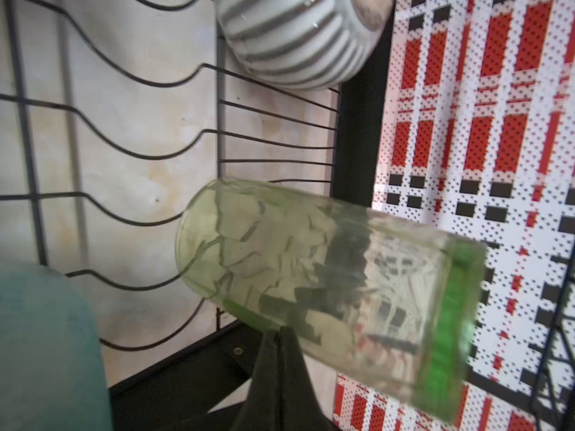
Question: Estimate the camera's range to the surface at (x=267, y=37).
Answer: 13 centimeters

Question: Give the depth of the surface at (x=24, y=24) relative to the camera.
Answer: 9 centimeters

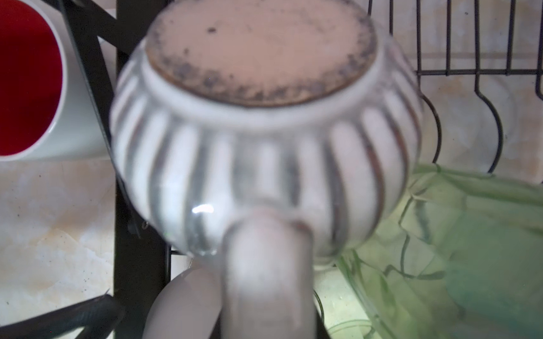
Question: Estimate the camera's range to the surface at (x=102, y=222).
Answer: 20 centimeters

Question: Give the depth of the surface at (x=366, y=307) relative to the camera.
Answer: 17 centimeters

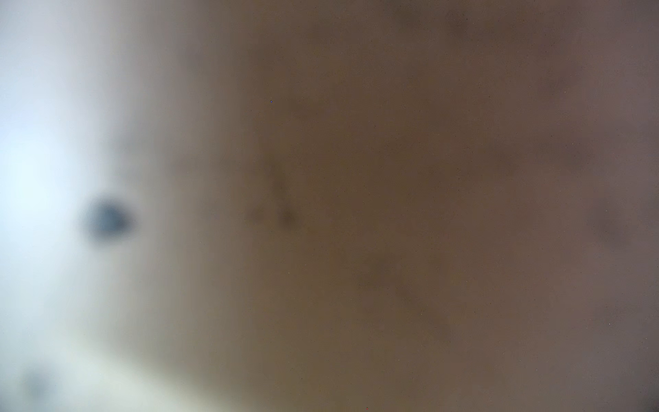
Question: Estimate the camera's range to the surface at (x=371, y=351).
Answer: 5 centimeters

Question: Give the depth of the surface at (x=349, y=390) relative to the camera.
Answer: 6 centimeters

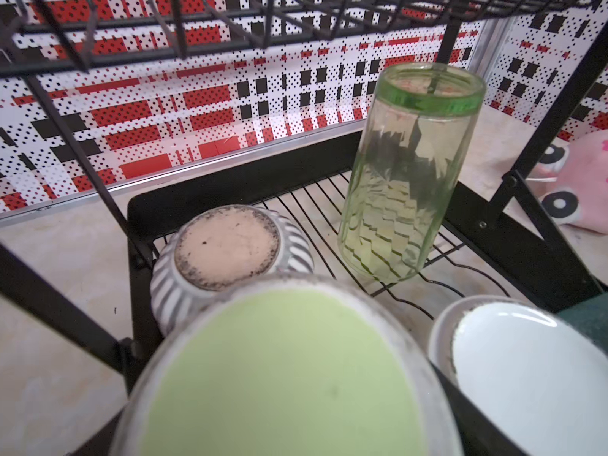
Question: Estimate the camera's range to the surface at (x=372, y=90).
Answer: 50 centimeters

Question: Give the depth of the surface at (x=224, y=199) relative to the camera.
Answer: 26 centimeters

